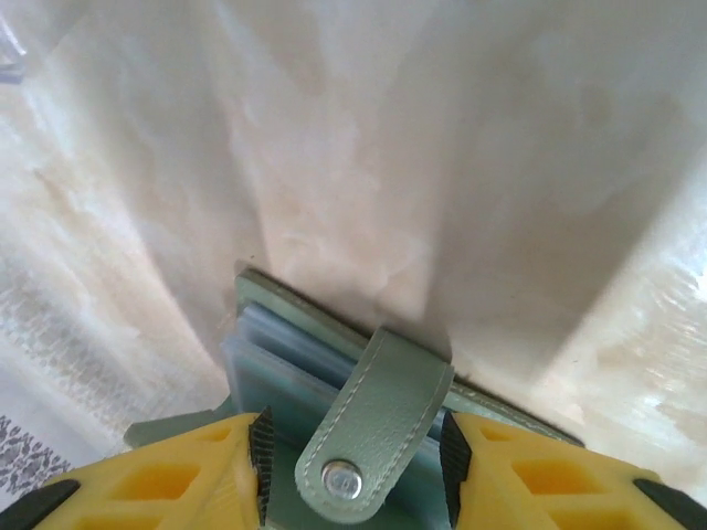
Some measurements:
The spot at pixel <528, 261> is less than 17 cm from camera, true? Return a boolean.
true
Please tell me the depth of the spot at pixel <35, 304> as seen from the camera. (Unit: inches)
10.0 in
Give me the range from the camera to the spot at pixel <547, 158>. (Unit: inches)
2.5 in
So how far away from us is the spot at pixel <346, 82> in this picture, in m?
0.070 m
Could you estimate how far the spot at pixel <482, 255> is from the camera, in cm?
8.2 cm
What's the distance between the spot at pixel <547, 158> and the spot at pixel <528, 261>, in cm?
2.1 cm
